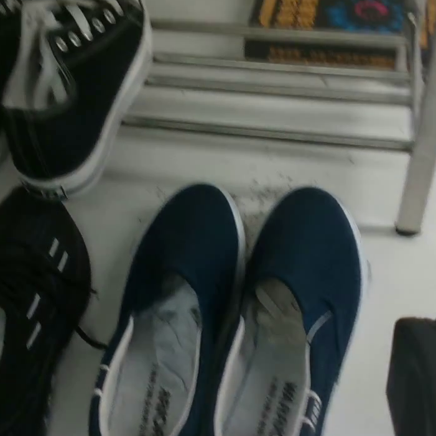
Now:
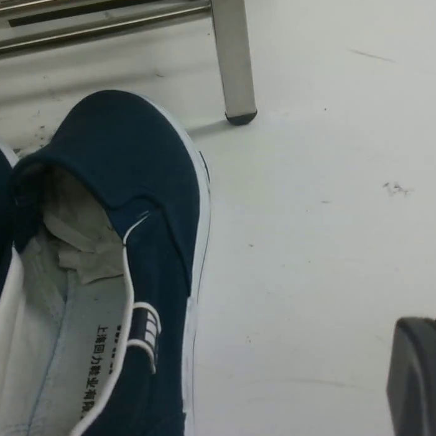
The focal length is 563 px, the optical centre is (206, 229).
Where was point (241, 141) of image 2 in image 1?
[402, 252]
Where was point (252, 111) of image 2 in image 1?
[417, 230]
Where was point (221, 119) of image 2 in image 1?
[390, 225]
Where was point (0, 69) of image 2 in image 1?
[231, 111]
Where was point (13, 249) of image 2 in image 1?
[242, 319]
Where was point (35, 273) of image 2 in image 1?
[246, 332]
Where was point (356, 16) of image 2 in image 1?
out of view
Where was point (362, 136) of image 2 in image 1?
out of view
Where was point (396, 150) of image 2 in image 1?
out of view
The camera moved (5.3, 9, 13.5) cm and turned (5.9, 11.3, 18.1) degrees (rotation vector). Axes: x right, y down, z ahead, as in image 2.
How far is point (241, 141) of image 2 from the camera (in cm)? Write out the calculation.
Match in image 1: (402, 252)
Lens distortion: small
Without the rotation = (402, 252) rotated by (-5.9, -11.3, -18.1) degrees = (293, 265)
Disparity in y = 265 − 141 = 124 px
Pixels from centre = 265 − 229 = 36 px
Depth = (focal length × move down − pixels from centre × move ahead) / disparity = (563 × 9 − 36 × 13.5) / 124 = (5067 − 486) / 124 = 4581 / 124 = 36.9 cm
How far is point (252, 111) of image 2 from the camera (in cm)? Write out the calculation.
Match in image 1: (417, 230)
Lens distortion: small
Without the rotation = (417, 230) rotated by (-5.9, -11.3, -18.1) degrees = (299, 240)
Disparity in y = 240 − 111 = 129 px
Pixels from centre = 240 − 229 = 11 px
Depth = (focal length × move down − pixels from centre × move ahead) / disparity = (563 × 9 − 11 × 13.5) / 129 = (5067 − 148.5) / 129 = 4918.5 / 129 = 38.1 cm
